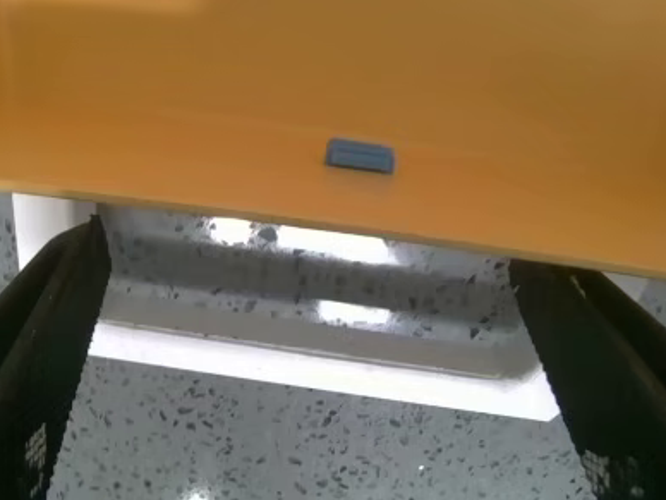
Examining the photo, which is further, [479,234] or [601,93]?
[601,93]

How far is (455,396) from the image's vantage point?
0.150m

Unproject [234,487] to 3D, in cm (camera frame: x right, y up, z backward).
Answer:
(-3.7, -8.8, -20.1)

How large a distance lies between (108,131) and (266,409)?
107mm

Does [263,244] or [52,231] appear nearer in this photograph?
[52,231]

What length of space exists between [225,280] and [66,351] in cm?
7.8

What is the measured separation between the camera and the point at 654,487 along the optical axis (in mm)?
82

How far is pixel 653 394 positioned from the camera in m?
0.084

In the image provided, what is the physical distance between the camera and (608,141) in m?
0.157

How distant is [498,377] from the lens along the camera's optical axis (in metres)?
0.151

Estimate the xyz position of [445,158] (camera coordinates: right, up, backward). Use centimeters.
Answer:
(2.9, 2.4, -15.2)

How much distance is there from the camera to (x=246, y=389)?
0.606ft

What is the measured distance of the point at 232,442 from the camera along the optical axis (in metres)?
0.193

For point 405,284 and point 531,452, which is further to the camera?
point 531,452

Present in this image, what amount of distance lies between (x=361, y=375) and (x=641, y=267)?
7.1 centimetres

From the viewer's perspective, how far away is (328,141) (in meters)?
0.140

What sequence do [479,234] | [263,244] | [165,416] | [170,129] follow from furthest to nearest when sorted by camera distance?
[165,416], [263,244], [170,129], [479,234]

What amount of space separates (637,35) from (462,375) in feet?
0.310

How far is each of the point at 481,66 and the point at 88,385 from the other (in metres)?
0.157

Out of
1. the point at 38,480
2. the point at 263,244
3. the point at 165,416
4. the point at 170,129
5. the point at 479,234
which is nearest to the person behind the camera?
the point at 38,480

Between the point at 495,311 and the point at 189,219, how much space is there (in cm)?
9.7

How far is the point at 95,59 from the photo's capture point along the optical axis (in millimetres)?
143

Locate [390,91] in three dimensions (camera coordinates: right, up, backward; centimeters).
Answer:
(1.4, 4.1, -14.9)
